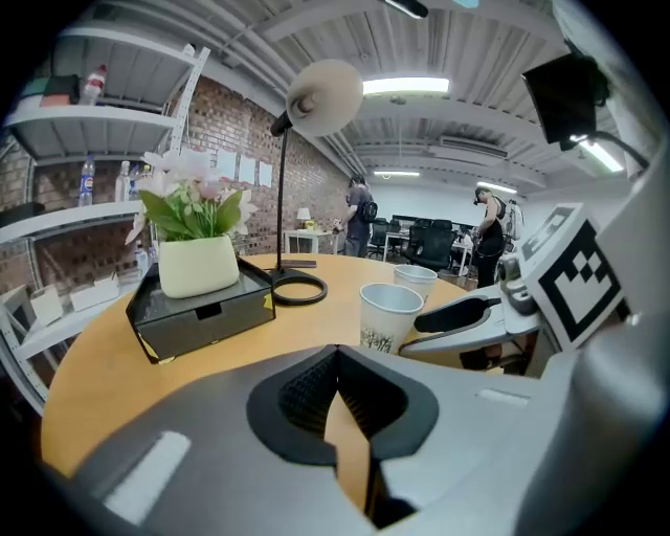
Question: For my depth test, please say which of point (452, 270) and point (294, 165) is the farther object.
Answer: point (452, 270)

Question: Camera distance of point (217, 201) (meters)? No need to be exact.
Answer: approximately 0.2 m

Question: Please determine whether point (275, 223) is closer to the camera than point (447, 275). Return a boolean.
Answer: true

